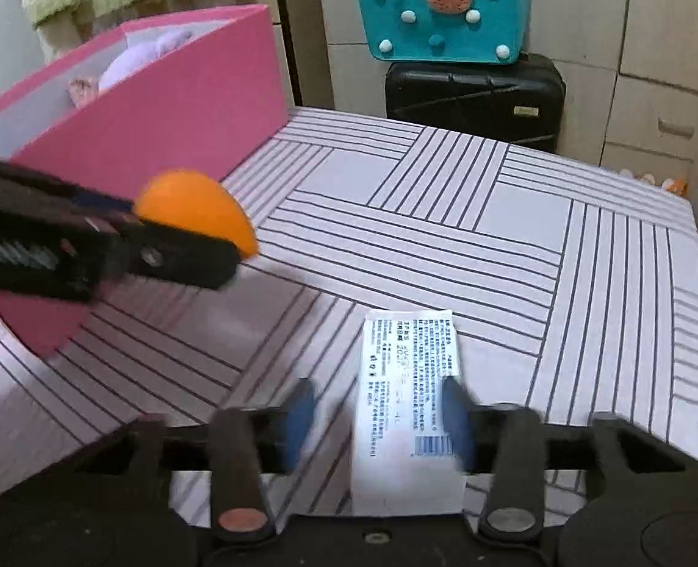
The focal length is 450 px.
Question: Checking: how far is pixel [421, 467] from my camera right now?
Answer: 117 millimeters

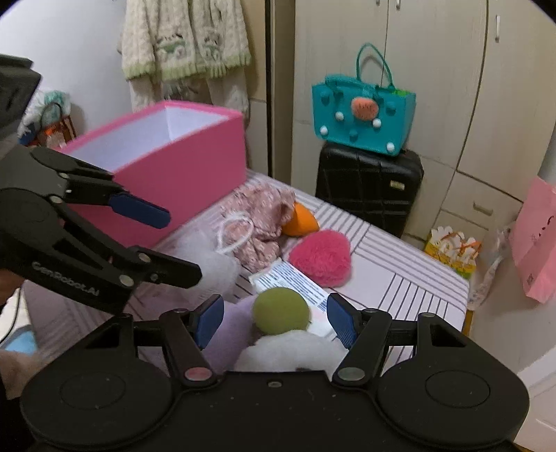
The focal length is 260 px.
Question: Checking: how far is pixel [332, 123] from my camera right now?
Answer: 756 millimeters

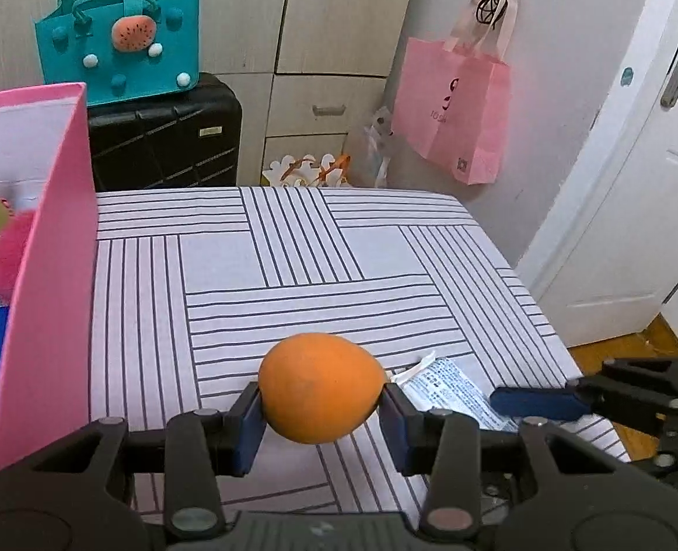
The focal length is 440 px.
Question: Checking: how far is pixel [592, 311] from my camera right now?
Answer: 1111 millimeters

